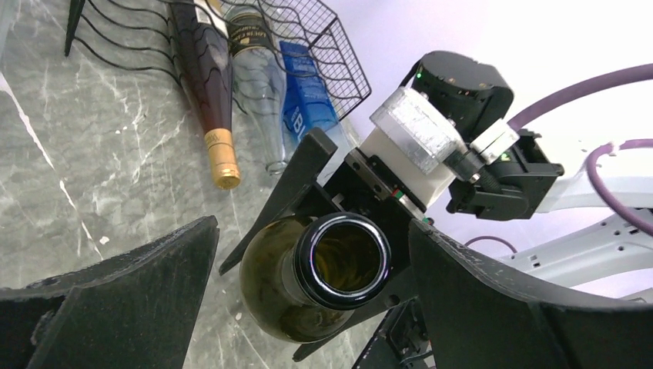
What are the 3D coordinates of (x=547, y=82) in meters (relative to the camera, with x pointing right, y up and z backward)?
(0.424, 0.198, -0.627)

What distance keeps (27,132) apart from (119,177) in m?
0.08

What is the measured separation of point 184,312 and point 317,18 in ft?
2.77

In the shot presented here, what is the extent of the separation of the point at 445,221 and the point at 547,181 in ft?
1.75

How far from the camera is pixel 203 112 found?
0.37 m

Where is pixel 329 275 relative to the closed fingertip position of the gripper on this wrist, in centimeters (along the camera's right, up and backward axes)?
(0.7, -1.1, 4.3)

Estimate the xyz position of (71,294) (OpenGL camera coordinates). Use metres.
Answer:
(-0.050, -0.021, -0.065)

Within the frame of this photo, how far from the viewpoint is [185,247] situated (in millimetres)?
115

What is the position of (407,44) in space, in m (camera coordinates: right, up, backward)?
(0.183, 0.316, -0.737)

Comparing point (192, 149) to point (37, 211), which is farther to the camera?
point (192, 149)

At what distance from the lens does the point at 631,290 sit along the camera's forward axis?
594 millimetres

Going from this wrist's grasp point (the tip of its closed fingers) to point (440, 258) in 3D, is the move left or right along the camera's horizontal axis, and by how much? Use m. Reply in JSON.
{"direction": "right", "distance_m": 0.043}

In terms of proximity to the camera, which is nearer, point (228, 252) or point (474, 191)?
point (474, 191)

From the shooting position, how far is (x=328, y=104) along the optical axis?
0.55m

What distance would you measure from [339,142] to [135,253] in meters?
0.44

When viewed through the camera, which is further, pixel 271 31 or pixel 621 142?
pixel 271 31

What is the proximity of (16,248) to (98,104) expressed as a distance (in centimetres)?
16.9

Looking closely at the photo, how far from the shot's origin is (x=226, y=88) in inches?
15.68

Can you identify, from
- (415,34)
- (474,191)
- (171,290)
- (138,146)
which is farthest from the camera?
(415,34)

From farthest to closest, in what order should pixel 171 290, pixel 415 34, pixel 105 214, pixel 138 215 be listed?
1. pixel 415 34
2. pixel 138 215
3. pixel 105 214
4. pixel 171 290

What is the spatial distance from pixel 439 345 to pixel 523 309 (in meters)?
0.05

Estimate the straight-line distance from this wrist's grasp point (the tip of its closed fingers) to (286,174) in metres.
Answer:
0.08

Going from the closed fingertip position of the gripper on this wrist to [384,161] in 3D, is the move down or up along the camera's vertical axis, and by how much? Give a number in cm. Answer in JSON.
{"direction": "up", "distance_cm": 3.4}

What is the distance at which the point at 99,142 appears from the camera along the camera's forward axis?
0.32 metres

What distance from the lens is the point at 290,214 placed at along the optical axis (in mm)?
234

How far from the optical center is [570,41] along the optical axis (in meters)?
0.60

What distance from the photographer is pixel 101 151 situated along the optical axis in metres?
0.32
